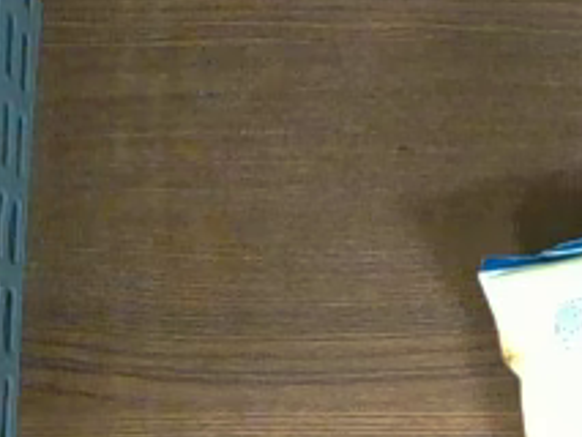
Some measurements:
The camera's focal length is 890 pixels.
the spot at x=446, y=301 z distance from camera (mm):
413
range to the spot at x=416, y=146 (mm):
424
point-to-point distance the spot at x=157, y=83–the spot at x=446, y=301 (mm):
176
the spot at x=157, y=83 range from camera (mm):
442
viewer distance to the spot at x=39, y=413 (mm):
426
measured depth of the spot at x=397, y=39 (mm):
432
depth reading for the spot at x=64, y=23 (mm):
452
